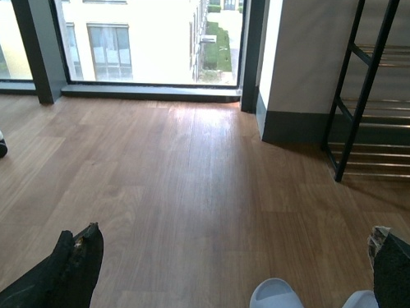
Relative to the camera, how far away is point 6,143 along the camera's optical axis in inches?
45.17

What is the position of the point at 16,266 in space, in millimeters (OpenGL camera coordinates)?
(-399, -238, -679)

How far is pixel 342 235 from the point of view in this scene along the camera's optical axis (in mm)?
759

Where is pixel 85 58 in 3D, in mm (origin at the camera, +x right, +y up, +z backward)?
(-586, 469, -1624)

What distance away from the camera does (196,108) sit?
4.640 ft

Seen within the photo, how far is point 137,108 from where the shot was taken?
1424mm

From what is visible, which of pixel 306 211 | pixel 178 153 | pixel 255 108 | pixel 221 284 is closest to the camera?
pixel 221 284

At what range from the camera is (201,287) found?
0.64 meters

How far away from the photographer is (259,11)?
1170 mm

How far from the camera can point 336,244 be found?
0.74 metres

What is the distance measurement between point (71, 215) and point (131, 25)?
1.04 meters

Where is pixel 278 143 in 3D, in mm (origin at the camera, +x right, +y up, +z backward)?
(256, 36, -1137)

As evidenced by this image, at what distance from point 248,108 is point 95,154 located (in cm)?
64.6

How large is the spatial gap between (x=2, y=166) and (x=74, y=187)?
0.927 ft

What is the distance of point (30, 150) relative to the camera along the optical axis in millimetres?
1105

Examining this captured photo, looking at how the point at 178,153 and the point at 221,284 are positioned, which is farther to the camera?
the point at 178,153

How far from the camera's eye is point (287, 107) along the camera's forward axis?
1.10 meters

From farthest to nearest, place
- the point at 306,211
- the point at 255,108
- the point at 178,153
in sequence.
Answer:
1. the point at 255,108
2. the point at 178,153
3. the point at 306,211

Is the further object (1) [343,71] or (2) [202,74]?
(2) [202,74]

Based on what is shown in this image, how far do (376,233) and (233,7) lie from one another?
5.033 ft

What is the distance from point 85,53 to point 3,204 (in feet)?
3.23

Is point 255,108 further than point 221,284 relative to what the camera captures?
Yes

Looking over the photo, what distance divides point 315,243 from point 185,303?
0.33m
